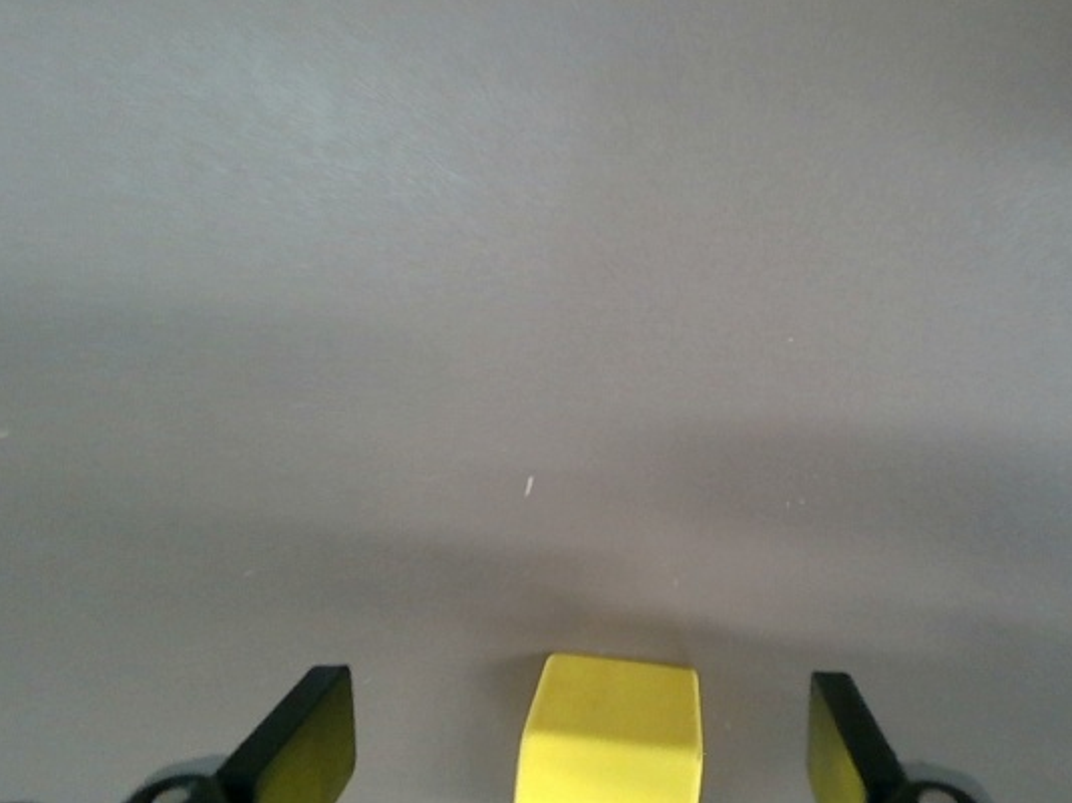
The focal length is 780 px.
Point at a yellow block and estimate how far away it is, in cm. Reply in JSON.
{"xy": [609, 755], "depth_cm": 20.5}
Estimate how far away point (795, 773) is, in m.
0.255
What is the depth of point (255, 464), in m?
0.245
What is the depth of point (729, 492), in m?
0.242
